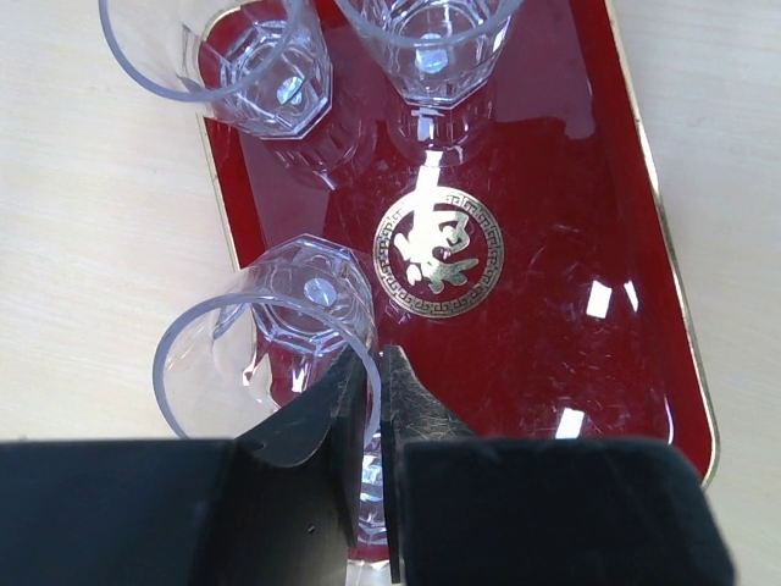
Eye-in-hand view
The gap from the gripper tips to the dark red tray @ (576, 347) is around 95 millimetres.
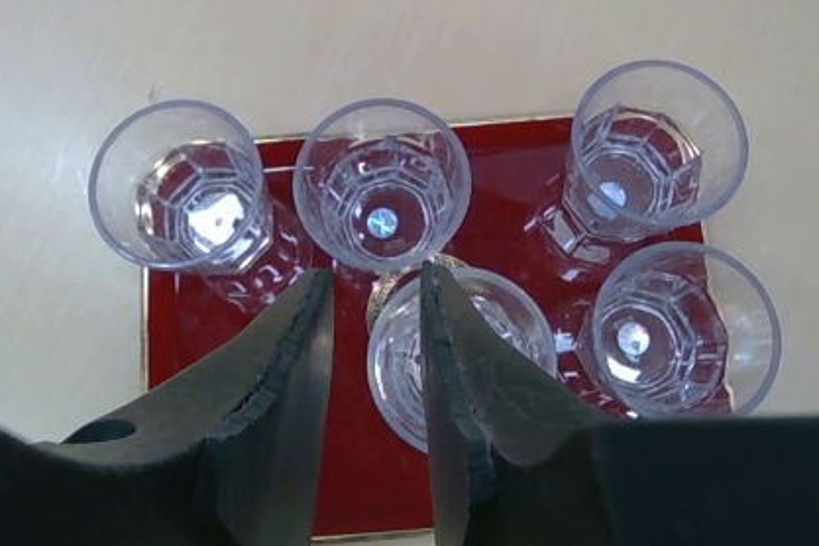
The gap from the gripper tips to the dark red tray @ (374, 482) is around 197 millimetres.
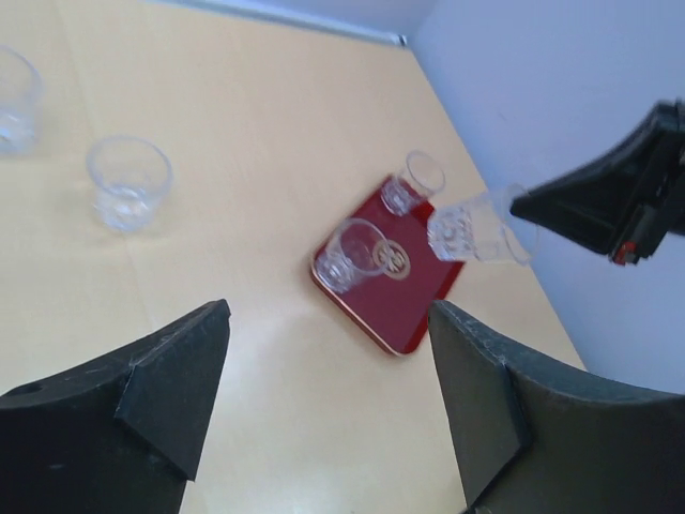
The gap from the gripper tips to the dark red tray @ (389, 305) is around 367 millimetres.
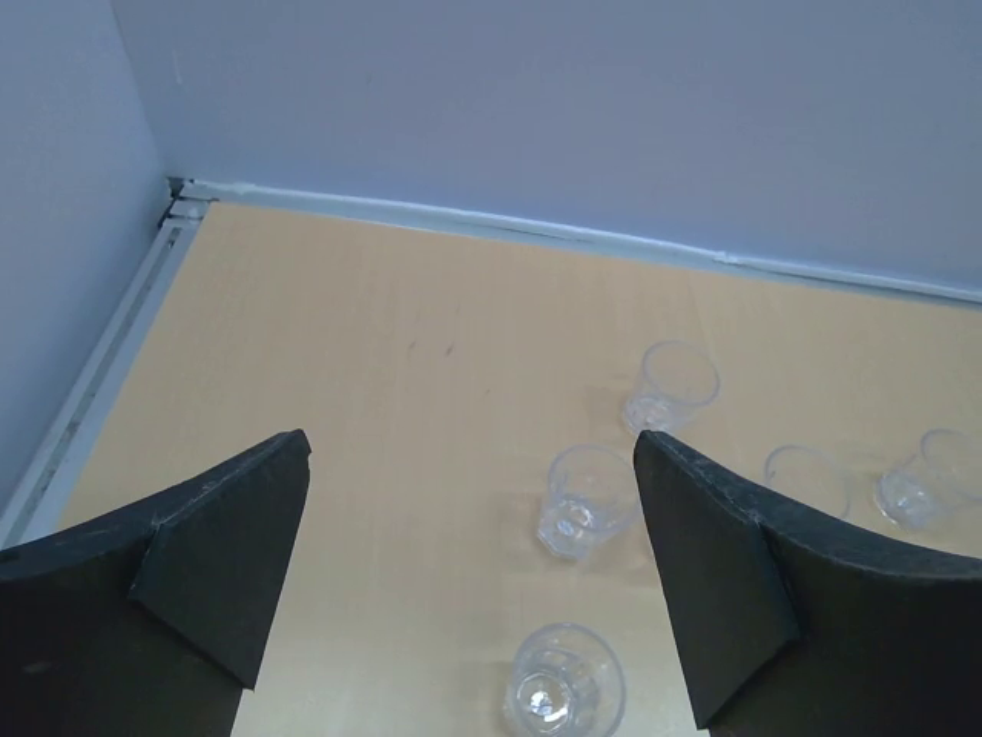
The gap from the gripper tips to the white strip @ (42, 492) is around 420 millimetres.
